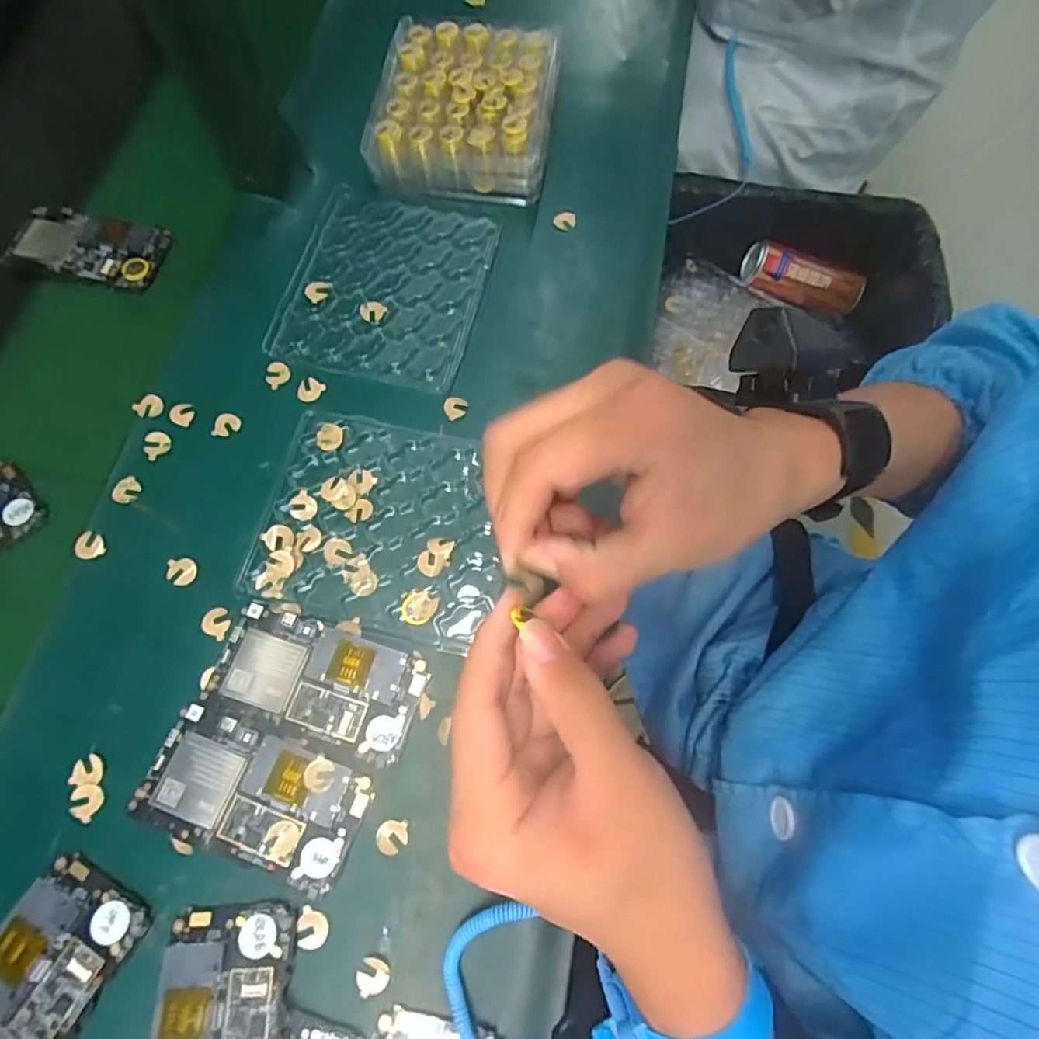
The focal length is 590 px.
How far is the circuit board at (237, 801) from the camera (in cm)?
33.8
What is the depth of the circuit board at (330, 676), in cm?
36.1
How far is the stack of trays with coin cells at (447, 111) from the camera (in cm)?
50.0
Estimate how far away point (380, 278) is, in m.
0.459
